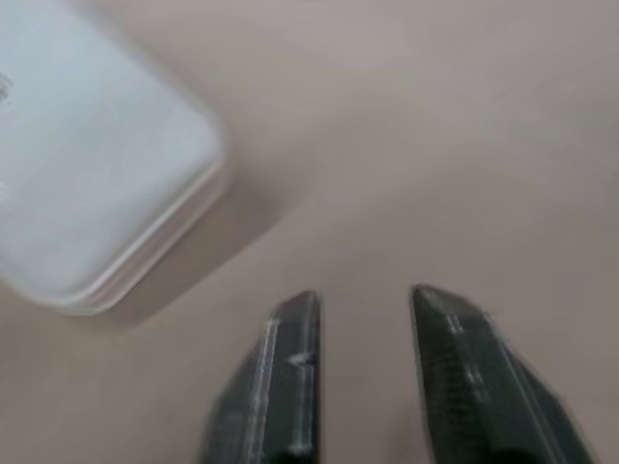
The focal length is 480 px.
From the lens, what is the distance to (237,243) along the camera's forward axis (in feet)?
0.464

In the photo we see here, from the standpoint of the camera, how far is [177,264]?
13.9 centimetres

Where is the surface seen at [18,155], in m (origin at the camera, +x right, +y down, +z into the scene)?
(-0.079, -0.021, 0.133)

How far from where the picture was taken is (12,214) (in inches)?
4.98

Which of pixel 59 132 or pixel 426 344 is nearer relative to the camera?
pixel 426 344

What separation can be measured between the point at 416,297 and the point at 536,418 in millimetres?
36

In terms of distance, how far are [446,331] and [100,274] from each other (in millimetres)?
87

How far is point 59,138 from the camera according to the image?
0.135 m

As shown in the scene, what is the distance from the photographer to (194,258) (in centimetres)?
14.0

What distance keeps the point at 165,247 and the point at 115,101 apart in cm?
4.5

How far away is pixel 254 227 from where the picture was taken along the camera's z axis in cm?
14.3

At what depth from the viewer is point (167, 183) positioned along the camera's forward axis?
0.426 feet

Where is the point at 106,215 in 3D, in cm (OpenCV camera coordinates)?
(-5.3, -0.4, 12.6)

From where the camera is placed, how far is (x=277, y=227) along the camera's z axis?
0.143 metres

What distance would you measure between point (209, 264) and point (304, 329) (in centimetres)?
7.0

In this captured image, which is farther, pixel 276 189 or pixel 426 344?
pixel 276 189

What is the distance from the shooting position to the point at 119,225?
12.5 centimetres

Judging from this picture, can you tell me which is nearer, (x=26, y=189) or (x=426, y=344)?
(x=426, y=344)

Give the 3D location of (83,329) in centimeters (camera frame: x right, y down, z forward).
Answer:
(-6.1, 2.6, 13.0)

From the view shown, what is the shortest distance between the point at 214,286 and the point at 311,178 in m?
0.045

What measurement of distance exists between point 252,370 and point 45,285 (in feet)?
0.242
